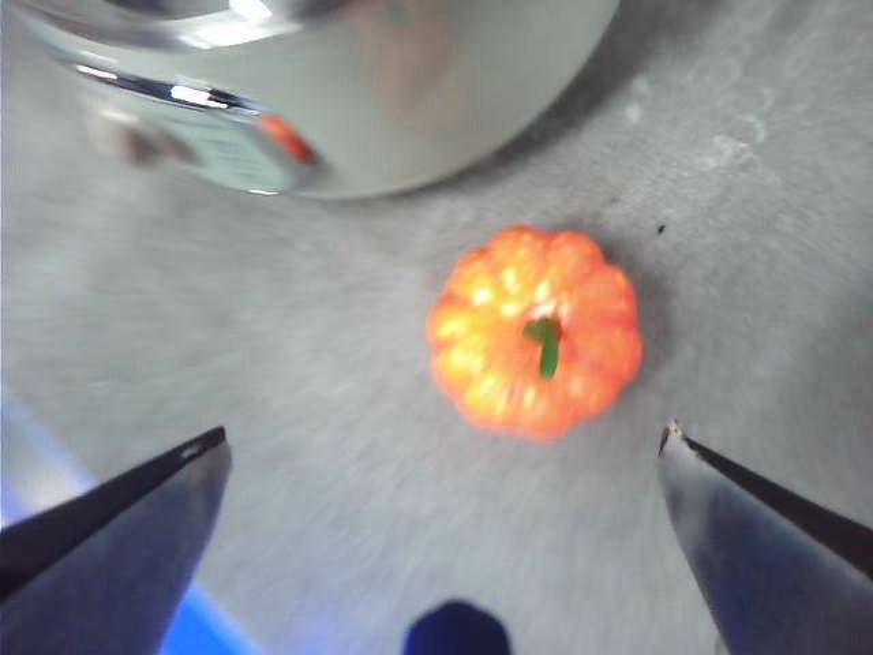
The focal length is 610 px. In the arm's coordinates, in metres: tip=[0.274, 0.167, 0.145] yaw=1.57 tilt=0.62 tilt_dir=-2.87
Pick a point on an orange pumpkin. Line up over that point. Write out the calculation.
Orange pumpkin: pixel (535, 337)
Going straight down, the gripper lands at: (502, 454)
Gap right in the picture ~ 0.017 m
Gap up in the picture ~ 0.040 m
Picture right, in the arm's axes = (cos(yaw), sin(yaw)) = (cos(1.57), sin(1.57)) = (0.001, 1.000)
Picture up, in the arm's axes = (-sin(yaw), cos(yaw)) = (-1.000, 0.001)
Move = gap right * picture right + gap up * picture up = 0.017 * (0.001, 1.000) + 0.040 * (-1.000, 0.001) = (-0.040, 0.017) m
New position = tip + move = (0.274, 0.167) + (-0.040, 0.017) = (0.234, 0.184) m
Length of the move = sqrt((-0.040)**2 + 0.017**2) = 0.043 m
Lined up already (within 0.02 m)? 0.043 >= 0.02, so no
